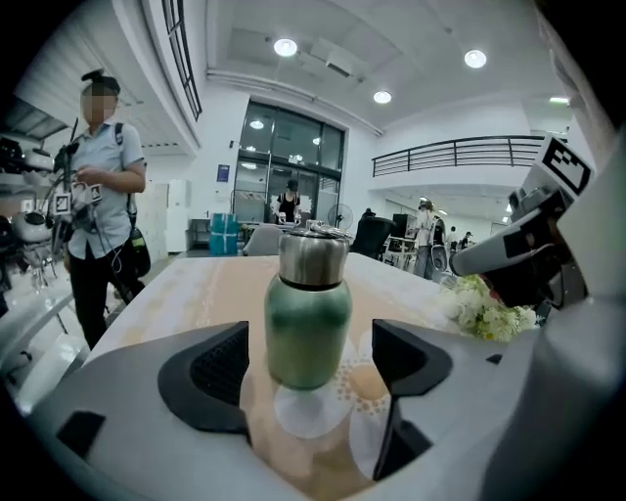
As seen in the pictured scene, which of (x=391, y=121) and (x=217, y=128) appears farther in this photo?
(x=391, y=121)

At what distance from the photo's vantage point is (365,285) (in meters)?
0.343

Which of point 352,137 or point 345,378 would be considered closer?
point 345,378

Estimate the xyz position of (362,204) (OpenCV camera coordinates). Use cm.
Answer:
(185.7, -176.1, 542.3)

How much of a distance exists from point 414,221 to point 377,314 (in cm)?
323.2

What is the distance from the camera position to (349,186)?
5.017m

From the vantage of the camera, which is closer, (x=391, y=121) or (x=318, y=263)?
(x=318, y=263)

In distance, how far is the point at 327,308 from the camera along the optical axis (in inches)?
3.68

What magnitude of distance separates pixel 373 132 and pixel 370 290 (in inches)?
275.64

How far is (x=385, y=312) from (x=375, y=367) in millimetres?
122

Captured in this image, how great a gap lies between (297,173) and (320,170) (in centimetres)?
83.6

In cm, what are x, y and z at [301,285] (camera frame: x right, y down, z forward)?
(-0.8, 2.2, 9.3)

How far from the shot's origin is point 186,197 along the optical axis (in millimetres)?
2669

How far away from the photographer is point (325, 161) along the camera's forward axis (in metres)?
4.778

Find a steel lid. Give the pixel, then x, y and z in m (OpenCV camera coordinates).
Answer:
(314, 259), at (0.000, 0.006, 0.090)

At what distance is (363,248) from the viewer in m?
1.452

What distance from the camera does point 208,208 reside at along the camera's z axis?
3160 millimetres

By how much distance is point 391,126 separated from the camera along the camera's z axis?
171.84 inches
